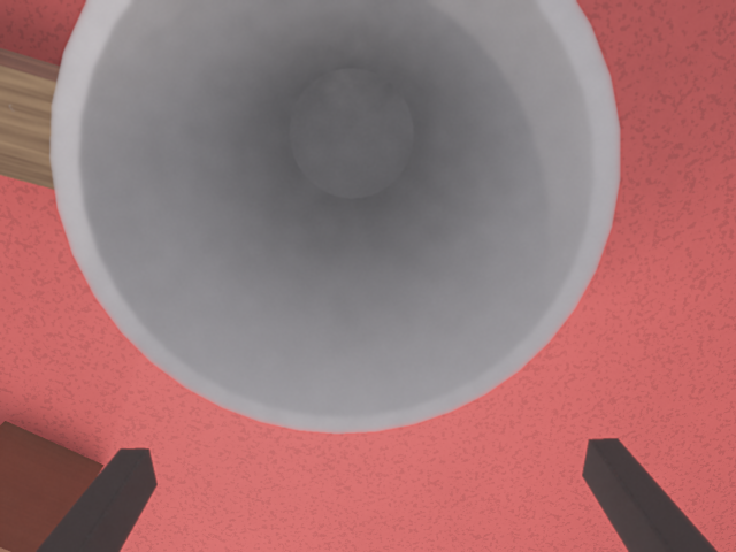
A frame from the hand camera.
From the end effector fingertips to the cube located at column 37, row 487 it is 15.5 cm.
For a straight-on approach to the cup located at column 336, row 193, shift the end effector 1.1 cm left and 5.8 cm up.
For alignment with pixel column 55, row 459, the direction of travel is left.
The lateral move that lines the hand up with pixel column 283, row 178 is 2.5 cm left.
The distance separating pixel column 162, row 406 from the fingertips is 11.9 cm.
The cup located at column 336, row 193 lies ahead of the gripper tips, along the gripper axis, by 6.2 cm.
